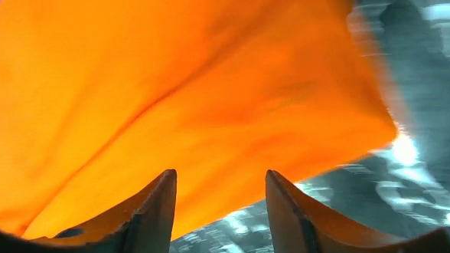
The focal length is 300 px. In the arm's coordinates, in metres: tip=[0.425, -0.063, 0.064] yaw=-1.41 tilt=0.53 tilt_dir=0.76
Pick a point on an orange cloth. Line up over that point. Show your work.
Orange cloth: at (127, 66)
Going straight down, the gripper lands at: (246, 135)
Error right in the image ≈ -0.079 m
Error up in the image ≈ 0.041 m
Image right, in the arm's axes = (cos(yaw), sin(yaw)) = (cos(-1.41), sin(-1.41)) = (0.160, -0.987)
Image up, in the arm's axes = (-sin(yaw), cos(yaw)) = (0.987, 0.160)
Move = error right * image right + error up * image up = -0.079 * (0.160, -0.987) + 0.041 * (0.987, 0.160) = (0.028, 0.085) m
Target = tip + move = (0.425, -0.063) + (0.028, 0.085) = (0.453, 0.022) m
Distance to move = sqrt(0.028^2 + 0.085^2) = 0.089 m
Lined up to begin with (within 0.02 m)? 0.089 >= 0.02, so no
